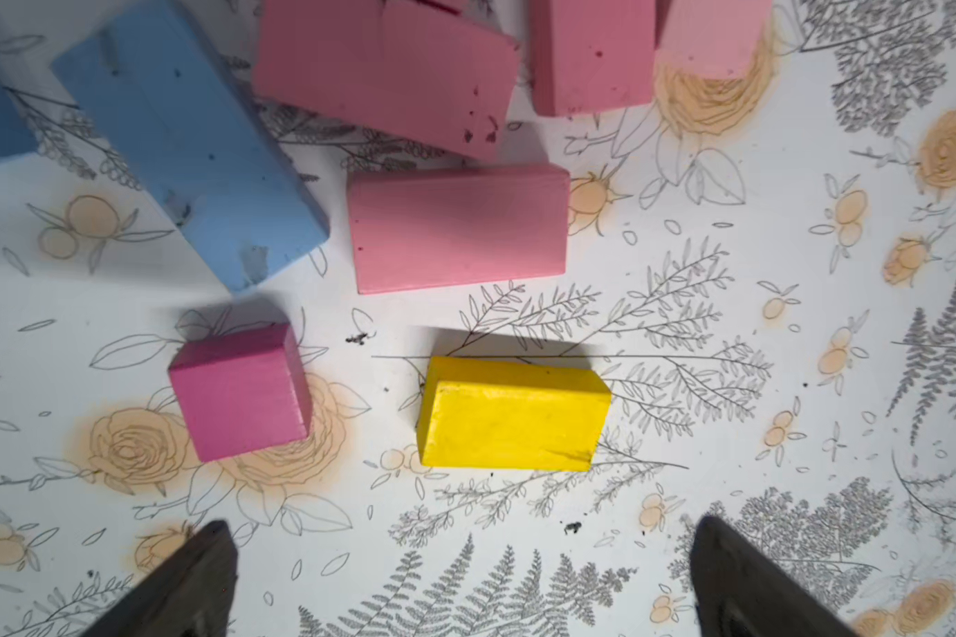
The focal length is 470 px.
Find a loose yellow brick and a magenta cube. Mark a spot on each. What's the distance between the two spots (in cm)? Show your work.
Loose yellow brick: pixel (513, 415), depth ≈ 14.8 cm
Magenta cube: pixel (239, 390), depth ≈ 12.7 cm
Difference across the image ≈ 7.8 cm
Depth difference = 14.8 - 12.7 = 2.1 cm
Total distance = √(difference across the image² + depth difference²) = √(7.8² + 2.1²) = 8.1 cm
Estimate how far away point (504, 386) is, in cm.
14.5
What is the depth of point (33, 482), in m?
0.14
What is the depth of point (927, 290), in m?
0.19
